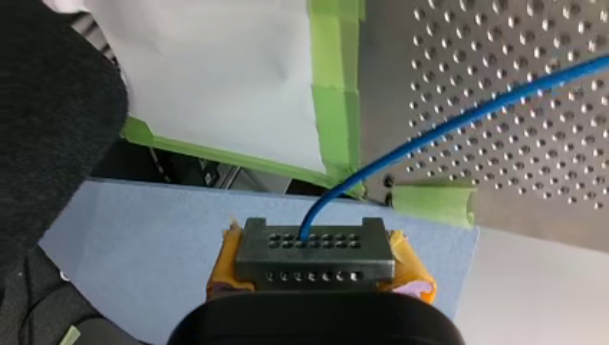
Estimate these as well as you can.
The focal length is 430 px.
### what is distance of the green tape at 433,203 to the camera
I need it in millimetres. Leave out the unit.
432

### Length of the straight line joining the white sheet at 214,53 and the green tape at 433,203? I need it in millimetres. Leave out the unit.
257

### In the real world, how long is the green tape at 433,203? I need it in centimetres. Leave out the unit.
8

